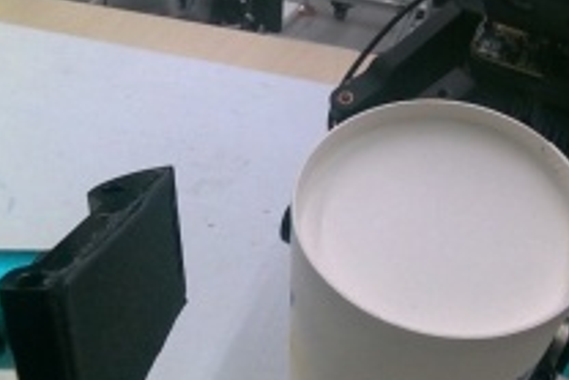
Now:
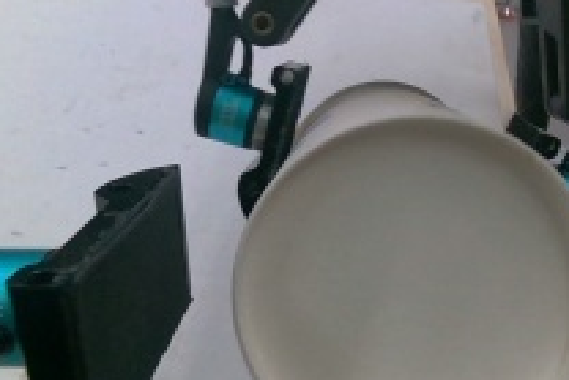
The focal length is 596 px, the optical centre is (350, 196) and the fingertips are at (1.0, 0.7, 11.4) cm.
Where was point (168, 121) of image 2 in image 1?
[236, 217]
